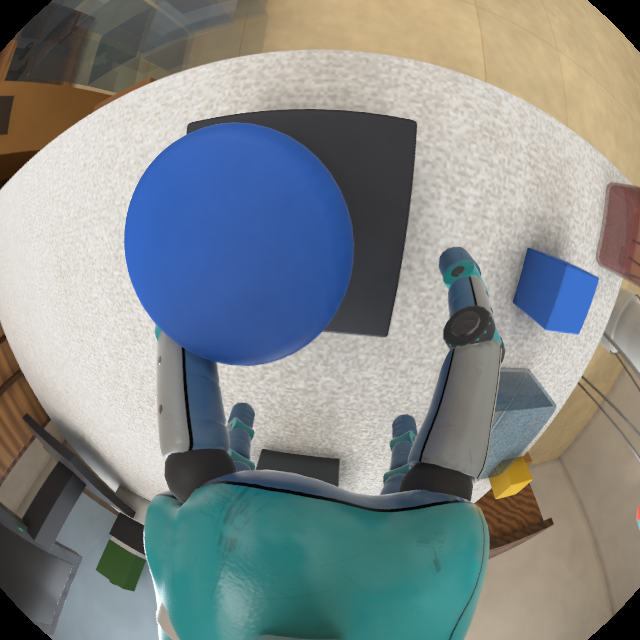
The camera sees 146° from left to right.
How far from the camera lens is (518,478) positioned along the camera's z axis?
0.242 m

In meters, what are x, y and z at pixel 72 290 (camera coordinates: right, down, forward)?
(-0.314, -0.037, 0.207)

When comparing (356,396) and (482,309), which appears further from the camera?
(356,396)

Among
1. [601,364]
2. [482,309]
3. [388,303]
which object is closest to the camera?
[482,309]

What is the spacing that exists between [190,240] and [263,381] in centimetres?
20.7

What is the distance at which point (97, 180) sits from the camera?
0.484 feet

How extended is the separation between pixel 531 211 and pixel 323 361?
218 mm

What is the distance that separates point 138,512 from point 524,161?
1.194m

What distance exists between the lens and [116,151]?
13.6 cm

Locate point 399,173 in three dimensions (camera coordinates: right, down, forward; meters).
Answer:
(0.031, -0.057, 0.084)

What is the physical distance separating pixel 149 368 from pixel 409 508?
30.4 centimetres

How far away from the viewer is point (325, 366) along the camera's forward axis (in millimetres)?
215

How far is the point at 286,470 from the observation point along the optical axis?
0.260m

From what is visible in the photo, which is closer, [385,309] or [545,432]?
[385,309]

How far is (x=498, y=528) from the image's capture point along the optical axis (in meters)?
0.412

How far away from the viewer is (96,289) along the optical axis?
0.664ft

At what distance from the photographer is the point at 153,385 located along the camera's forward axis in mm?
257

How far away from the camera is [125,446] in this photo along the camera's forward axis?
0.374 meters

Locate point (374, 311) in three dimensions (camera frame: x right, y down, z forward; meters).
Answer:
(0.025, -0.004, 0.112)

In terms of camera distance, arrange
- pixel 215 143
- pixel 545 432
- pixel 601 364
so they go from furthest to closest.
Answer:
pixel 545 432 > pixel 601 364 > pixel 215 143

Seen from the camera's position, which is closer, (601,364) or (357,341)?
(357,341)

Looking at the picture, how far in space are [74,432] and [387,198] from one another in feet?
3.061

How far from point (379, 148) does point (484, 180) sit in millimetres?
113
